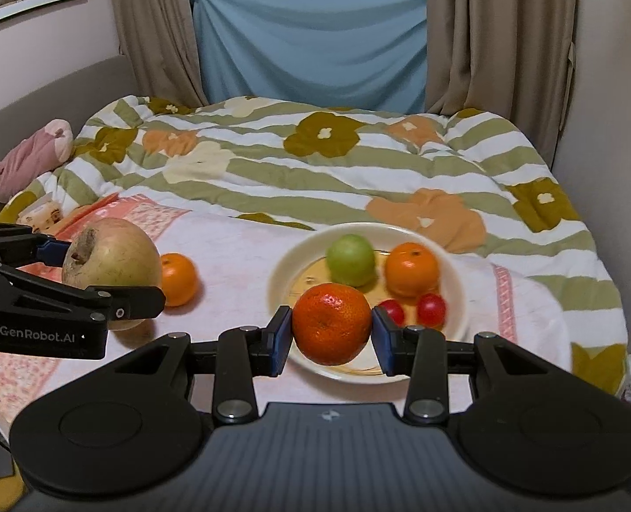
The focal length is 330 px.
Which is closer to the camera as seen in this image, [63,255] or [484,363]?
[484,363]

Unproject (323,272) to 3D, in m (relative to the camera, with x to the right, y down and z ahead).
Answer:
(0.009, 0.018, 0.360)

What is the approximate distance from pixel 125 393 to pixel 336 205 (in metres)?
0.717

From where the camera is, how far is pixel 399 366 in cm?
9.7

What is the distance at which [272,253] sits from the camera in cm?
39.6

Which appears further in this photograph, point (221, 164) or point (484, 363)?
point (221, 164)

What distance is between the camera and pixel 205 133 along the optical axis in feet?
3.509

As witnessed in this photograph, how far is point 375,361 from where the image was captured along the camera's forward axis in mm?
277

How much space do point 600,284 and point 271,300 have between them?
62.9cm

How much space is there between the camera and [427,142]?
100.5 centimetres

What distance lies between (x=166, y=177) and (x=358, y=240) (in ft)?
2.681

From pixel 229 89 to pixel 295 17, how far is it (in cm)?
52.6

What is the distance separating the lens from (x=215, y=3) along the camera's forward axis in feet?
3.944

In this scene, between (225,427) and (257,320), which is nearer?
(225,427)

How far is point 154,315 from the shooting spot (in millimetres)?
169

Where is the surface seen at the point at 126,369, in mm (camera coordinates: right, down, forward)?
(-51, 31, 74)

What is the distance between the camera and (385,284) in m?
0.342

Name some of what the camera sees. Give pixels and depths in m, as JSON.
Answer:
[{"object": "blue sheet", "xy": [311, 49], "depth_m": 1.303}, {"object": "pink patterned cloth", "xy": [228, 247], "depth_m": 0.411}, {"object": "cream plate", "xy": [280, 268], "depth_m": 0.336}, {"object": "striped floral quilt", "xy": [324, 163], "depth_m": 0.889}, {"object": "dark orange tangerine", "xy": [331, 322], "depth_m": 0.129}]
